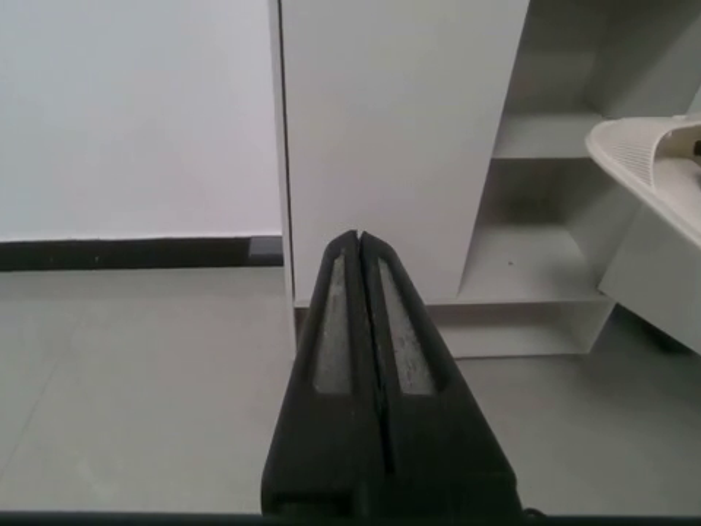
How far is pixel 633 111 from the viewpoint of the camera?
61.9 cm

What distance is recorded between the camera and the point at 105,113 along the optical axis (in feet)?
2.23

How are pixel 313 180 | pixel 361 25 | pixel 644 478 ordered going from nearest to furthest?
pixel 361 25
pixel 313 180
pixel 644 478

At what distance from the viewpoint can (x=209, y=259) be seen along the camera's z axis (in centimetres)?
84.6

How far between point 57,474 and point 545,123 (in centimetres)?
78.5

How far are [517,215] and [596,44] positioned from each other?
26.7 cm

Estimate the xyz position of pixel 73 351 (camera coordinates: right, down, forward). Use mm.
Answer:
(-433, 138, 707)

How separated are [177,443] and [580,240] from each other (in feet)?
2.15

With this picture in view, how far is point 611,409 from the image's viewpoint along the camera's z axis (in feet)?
2.31

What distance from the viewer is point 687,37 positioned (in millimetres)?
534

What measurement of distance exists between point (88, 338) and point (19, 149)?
312 millimetres

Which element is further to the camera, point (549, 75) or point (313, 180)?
point (549, 75)

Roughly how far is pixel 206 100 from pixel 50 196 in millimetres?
319

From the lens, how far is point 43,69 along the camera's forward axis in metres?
0.64

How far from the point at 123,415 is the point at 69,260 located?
0.34 meters

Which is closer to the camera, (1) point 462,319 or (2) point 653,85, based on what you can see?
(2) point 653,85

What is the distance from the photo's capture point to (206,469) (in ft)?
1.94

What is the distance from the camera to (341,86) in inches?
17.84

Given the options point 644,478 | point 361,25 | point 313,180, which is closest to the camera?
point 361,25

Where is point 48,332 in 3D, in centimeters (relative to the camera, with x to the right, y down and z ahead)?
(-48.9, 11.2, 72.8)

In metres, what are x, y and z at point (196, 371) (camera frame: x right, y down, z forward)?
(-0.233, 0.163, 0.695)

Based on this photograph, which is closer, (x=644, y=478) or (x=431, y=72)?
(x=431, y=72)

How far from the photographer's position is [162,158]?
2.409ft
